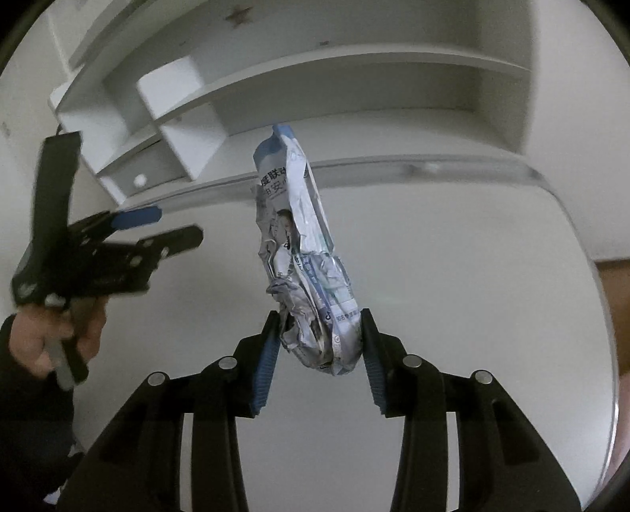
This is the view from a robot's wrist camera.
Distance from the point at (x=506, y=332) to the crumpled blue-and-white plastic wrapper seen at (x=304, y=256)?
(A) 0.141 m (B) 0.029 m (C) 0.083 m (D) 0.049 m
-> A
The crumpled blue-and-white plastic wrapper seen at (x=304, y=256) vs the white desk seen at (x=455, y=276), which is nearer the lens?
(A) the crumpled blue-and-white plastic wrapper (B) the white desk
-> A
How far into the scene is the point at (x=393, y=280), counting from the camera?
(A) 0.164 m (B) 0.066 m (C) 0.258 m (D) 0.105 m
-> A
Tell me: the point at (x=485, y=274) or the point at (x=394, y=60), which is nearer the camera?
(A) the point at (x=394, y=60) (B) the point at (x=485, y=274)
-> B
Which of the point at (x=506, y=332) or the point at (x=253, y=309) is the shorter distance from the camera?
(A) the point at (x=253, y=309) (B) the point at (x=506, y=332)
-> B
